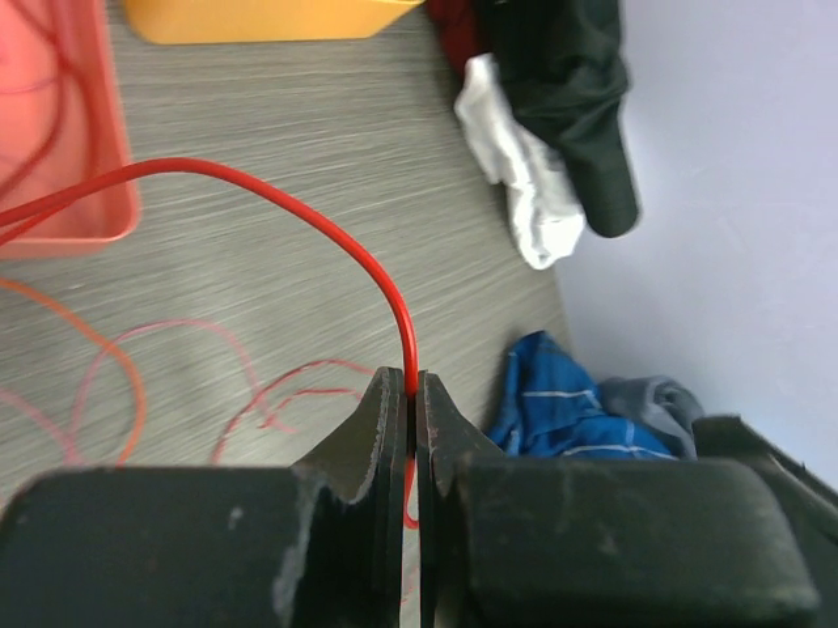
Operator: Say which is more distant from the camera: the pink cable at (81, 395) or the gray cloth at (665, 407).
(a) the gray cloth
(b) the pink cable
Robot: (a) the gray cloth
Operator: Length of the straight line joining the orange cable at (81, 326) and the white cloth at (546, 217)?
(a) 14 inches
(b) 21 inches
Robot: (a) 14 inches
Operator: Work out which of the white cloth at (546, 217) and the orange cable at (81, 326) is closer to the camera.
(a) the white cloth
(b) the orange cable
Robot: (b) the orange cable
